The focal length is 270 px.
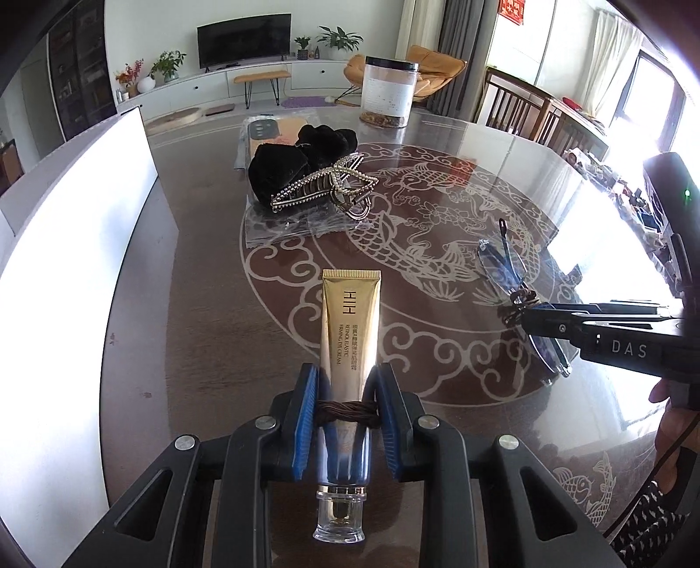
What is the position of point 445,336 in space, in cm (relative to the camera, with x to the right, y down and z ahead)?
(6.4, 2.1, 16.1)

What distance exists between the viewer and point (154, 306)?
6.06 inches

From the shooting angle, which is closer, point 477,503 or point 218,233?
point 477,503

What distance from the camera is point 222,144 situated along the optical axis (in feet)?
0.96

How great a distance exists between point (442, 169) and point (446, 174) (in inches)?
0.53

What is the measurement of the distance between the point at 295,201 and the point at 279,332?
0.10 meters

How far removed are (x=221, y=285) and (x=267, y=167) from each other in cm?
8.8

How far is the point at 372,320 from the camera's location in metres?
0.12

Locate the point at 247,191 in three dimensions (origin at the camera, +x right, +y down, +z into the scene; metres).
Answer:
(-0.091, -0.106, 0.228)

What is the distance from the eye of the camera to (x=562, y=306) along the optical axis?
0.15 m

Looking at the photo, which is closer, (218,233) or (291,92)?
(218,233)

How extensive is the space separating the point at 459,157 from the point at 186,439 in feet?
1.37

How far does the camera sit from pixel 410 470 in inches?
2.45

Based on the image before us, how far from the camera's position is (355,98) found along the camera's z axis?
1.75 meters

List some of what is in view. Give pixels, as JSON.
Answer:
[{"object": "white panel", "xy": [79, 245]}]

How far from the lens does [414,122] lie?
1.298 feet

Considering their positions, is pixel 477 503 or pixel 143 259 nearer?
pixel 477 503

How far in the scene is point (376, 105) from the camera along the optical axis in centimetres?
32.9
